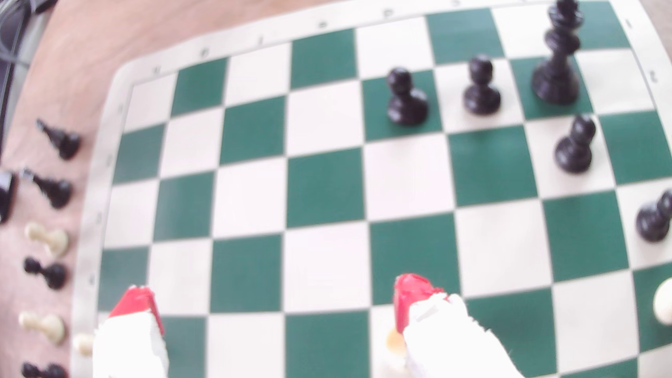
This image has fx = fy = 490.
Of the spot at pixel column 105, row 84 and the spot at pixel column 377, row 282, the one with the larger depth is the spot at pixel column 105, row 84.
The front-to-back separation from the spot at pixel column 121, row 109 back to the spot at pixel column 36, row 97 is 1.7 in.
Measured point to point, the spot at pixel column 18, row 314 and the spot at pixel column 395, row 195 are 10.0 in apart.
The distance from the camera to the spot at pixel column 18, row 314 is 9.6 in.
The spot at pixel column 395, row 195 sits 8.3 in from the camera.
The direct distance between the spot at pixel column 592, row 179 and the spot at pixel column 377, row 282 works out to 4.1 in.
